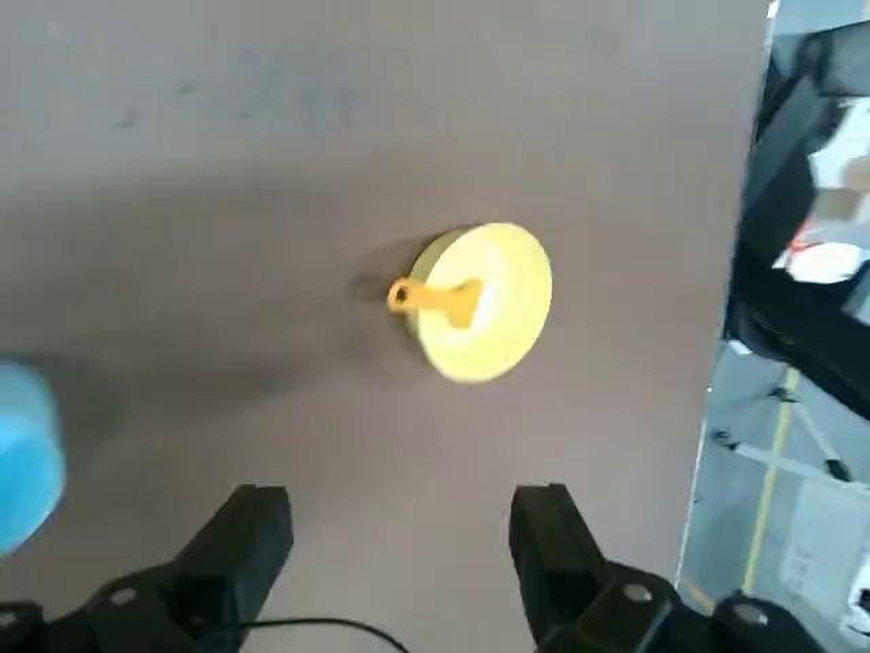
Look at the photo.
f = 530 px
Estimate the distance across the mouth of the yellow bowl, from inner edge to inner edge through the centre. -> 112 mm.
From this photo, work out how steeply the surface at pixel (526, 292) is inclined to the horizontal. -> 72 degrees.
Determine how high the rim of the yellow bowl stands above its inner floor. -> 43 mm.
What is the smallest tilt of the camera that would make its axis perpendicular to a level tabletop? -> 36 degrees.
